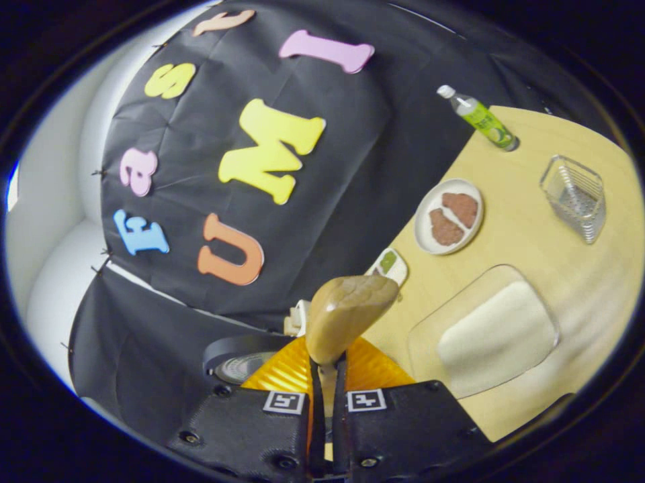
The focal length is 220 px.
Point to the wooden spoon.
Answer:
[346, 312]

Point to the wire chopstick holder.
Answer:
[572,198]

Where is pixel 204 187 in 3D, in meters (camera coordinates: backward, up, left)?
(-0.701, 0.234, 0.443)

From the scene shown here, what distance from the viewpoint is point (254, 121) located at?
1.925 ft

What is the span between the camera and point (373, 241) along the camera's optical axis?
0.787 m

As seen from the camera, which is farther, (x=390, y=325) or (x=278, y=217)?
(x=278, y=217)

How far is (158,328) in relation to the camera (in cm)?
78.2

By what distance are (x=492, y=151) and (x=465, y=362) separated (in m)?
0.550

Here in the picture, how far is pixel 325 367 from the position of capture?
0.327 feet

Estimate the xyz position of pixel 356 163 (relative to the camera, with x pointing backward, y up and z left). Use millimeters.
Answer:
(-647, 286, -109)

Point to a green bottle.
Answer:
(480, 118)

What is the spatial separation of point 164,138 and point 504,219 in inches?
42.81

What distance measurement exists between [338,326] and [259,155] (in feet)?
2.346

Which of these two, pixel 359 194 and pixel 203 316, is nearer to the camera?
pixel 359 194

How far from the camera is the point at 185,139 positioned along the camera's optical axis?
1.937 ft

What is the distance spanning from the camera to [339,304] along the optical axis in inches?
3.14

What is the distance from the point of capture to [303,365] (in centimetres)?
9.4

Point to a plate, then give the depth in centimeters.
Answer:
(450, 216), 46.7 centimeters

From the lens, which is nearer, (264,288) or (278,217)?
(278,217)

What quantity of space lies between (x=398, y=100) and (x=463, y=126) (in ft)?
0.833

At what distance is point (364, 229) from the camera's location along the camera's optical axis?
765 millimetres
